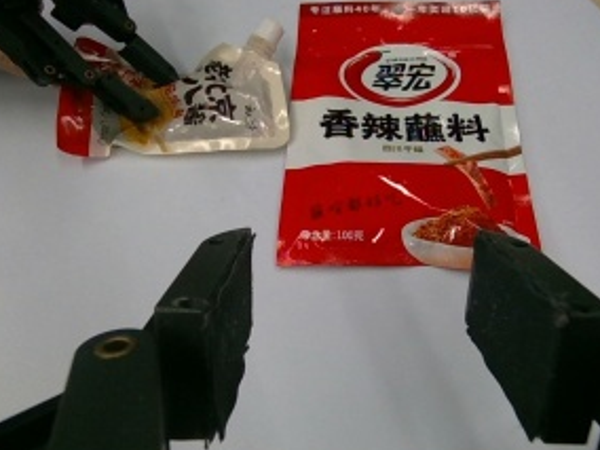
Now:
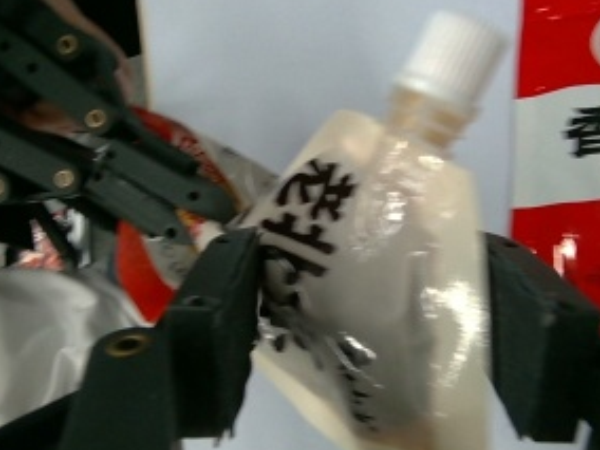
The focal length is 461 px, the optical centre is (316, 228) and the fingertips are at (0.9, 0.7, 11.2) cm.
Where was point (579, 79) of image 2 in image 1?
[330, 93]
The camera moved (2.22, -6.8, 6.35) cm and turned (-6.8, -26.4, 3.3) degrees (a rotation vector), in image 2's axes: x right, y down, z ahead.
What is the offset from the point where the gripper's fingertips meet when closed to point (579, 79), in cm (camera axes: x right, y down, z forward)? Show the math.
Match in image 1: (330, 93)
Lens distortion: small
Corrected for the turn = (330, 93) rotated by (6.8, 26.4, -3.3) degrees = (557, 0)
Disparity in y = 0 - 79 = -79 px
Pixels from centre = 0 - 228 = -228 px
Depth = (focal length * move down - pixels from centre * move ahead) / disparity = (461 * (-6.8) - (-228) * 6.35) / (-79) = (-3134.8 - (-1447.8)) / (-79) = -1687 / (-79) = 21.4 cm
Right of the camera ~ 12.4 cm
Down from the camera ~ -7.0 cm
Offset = (right, down, depth) - fingertips = (12.4, -7.0, 21.4) - (0.9, 0.7, 11.2) = (11.5, -7.7, 10.2) cm
Would the fingertips close on that exact spot? no
